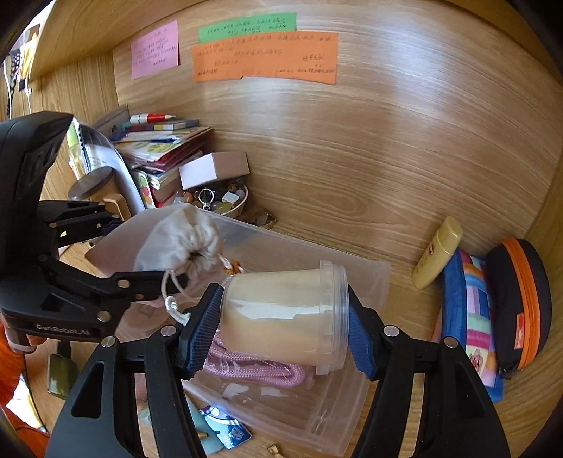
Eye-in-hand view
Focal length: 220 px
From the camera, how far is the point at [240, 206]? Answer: approx. 0.291 m
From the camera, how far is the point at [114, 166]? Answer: approx. 0.253 m
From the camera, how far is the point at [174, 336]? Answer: approx. 0.069 m
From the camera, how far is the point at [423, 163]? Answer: approx. 0.198 m
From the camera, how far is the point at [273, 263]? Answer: approx. 0.239 m
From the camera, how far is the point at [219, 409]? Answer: approx. 0.144 m
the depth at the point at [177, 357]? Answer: approx. 0.062 m
